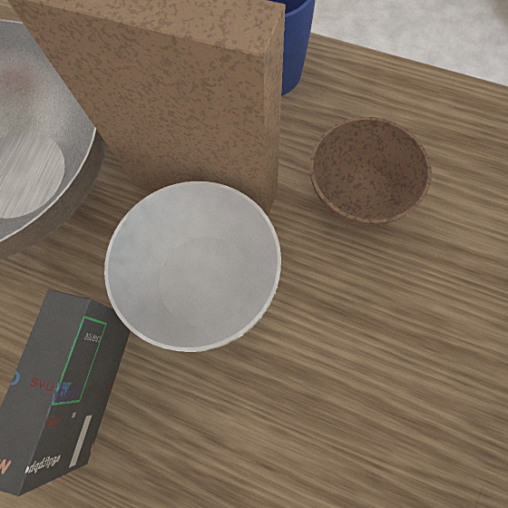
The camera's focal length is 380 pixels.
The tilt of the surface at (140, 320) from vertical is 15 degrees.
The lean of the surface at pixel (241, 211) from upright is 14 degrees.
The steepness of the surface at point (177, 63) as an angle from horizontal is 90 degrees.
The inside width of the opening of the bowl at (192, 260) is 4.8 in.
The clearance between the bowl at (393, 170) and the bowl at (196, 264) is 1.9 in.
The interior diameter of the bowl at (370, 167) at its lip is 3.6 in.
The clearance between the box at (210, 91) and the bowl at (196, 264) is 0.2 in.
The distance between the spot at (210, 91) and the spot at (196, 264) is 6.4 in.
